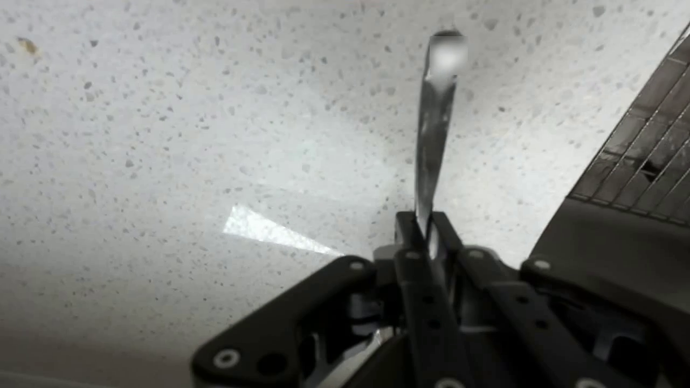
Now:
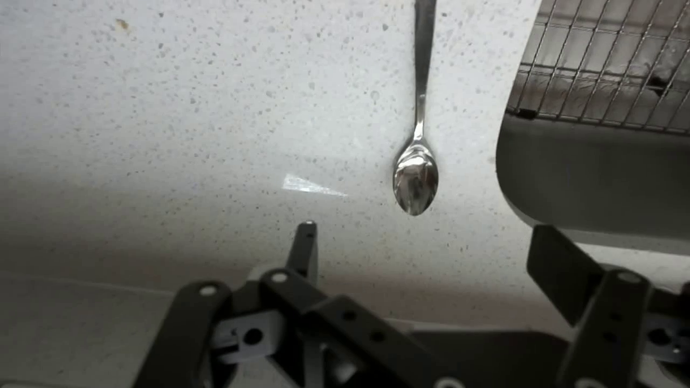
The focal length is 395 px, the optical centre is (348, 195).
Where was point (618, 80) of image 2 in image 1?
[612, 159]
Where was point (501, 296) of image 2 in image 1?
out of view
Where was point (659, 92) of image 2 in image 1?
[650, 178]
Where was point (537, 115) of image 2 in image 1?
hidden
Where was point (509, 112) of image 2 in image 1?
hidden
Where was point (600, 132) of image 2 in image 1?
[588, 210]
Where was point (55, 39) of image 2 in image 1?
out of view
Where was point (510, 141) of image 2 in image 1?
hidden
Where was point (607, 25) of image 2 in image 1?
hidden
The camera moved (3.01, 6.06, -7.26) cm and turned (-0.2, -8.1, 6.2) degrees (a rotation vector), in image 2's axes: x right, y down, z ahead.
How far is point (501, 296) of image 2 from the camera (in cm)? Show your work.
In image 1: out of view, so can't triangulate
Estimated depth ~ 37.3 cm
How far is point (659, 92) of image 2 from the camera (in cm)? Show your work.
In image 1: (650, 178)
Lens distortion: small
Corrected for the turn = (650, 178) rotated by (0.2, 8.1, -6.2) degrees = (746, 134)
Parallax in x = 746 - 659 = 87 px
Pixels from centre = 746 - 348 = 398 px
Depth = (focal length * move right - pixels from centre * move ahead) / parallax = (395 * 3.01 - 398 * (-7.26)) / 87 = (1188.95 - (-2889.48)) / 87 = 4078.43 / 87 = 46.9 cm
